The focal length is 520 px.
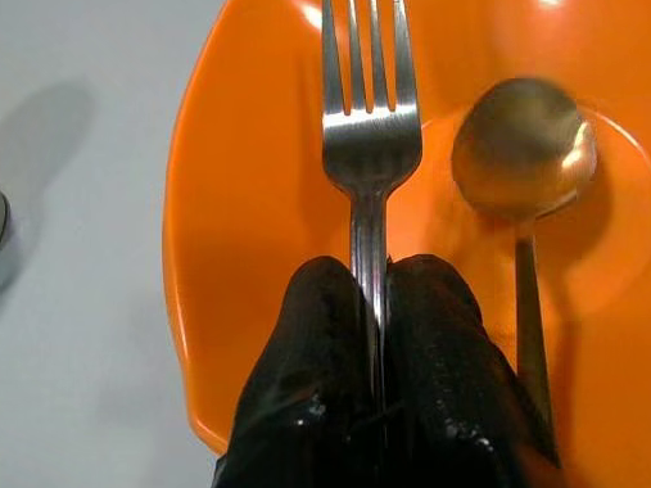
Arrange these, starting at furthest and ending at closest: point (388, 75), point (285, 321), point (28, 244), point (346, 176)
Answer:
1. point (28, 244)
2. point (388, 75)
3. point (346, 176)
4. point (285, 321)

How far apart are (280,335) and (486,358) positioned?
28 mm

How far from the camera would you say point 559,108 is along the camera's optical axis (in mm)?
145

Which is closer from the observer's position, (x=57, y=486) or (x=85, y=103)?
(x=57, y=486)

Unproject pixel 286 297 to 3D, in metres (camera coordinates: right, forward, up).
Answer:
(-0.006, 0.087, -0.009)

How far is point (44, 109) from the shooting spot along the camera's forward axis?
29.9 cm

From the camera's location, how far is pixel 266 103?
0.173 m

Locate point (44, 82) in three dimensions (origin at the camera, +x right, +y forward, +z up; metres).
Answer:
(-0.169, 0.313, 0.097)

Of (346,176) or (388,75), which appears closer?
(346,176)

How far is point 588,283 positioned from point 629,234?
2.0 centimetres

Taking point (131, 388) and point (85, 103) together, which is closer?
point (131, 388)

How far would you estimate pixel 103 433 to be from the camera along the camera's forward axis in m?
0.195

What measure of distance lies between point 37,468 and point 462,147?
19.6 centimetres

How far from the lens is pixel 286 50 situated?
0.177 m

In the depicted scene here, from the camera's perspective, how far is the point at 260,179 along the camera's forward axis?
169 mm

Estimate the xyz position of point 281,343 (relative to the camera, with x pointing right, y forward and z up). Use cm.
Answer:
(-0.6, 7.1, -1.4)

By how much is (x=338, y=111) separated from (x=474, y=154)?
2.11 inches

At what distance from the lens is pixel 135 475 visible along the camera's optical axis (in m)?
0.183

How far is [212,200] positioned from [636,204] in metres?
0.131

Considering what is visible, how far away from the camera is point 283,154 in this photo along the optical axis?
17.4cm

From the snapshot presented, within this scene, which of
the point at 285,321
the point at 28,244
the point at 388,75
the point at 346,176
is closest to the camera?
the point at 285,321

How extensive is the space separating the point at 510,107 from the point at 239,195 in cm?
8.5

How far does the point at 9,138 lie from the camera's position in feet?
0.983
